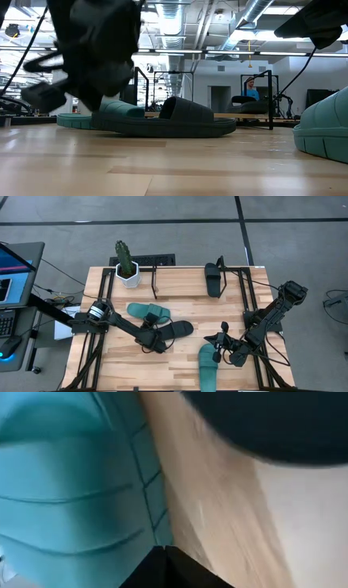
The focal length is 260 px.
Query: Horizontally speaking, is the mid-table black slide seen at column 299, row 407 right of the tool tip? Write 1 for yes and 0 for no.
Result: 1
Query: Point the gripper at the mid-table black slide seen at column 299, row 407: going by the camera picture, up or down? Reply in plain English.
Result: Up in the wrist-cam view.
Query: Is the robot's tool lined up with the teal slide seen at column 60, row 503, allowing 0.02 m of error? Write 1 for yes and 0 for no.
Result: 0
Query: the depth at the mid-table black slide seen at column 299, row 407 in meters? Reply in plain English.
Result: Close to 0.075 m.
